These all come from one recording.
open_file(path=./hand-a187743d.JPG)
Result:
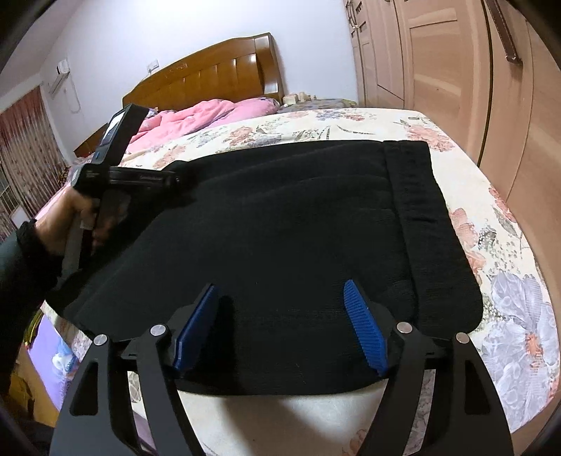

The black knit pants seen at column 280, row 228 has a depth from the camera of 164mm.
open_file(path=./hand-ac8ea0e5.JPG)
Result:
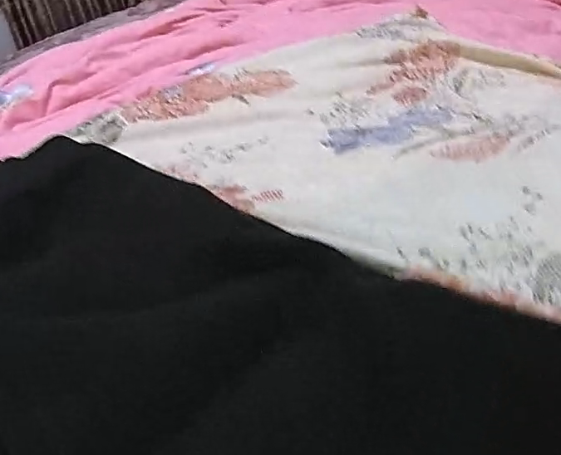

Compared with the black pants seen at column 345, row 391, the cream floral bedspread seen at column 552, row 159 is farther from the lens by 124mm.
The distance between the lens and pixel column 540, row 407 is 142mm.
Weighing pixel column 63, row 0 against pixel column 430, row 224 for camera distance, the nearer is pixel column 430, row 224.
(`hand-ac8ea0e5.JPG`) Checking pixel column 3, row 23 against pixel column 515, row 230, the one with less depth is pixel column 515, row 230.
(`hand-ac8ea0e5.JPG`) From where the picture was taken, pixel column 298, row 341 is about 187mm away.
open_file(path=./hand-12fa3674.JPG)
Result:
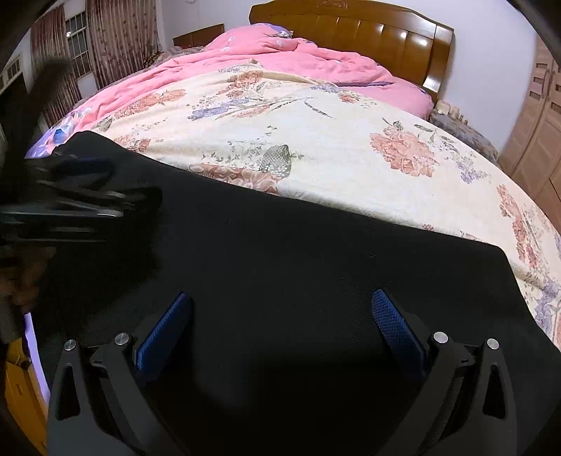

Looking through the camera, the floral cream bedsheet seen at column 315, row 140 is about 221mm away.
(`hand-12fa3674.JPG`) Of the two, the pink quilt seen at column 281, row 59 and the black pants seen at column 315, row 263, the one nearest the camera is the black pants.
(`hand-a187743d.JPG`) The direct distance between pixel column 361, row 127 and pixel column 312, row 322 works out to 345mm.
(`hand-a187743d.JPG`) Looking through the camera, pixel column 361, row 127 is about 332mm away.
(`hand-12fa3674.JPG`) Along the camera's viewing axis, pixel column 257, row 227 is 138mm out.
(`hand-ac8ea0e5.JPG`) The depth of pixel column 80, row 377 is 186mm.
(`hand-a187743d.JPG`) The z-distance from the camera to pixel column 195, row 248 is 170mm.
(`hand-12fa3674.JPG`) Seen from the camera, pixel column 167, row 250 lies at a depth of 128mm.
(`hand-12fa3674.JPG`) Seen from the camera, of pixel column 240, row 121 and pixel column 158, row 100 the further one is pixel column 158, row 100.
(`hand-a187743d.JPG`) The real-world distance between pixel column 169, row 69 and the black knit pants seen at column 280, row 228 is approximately 2201mm.
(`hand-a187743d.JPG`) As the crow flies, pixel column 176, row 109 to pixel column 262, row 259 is 2016mm.
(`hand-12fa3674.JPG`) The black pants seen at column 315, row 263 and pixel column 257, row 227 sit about 43mm from each other.
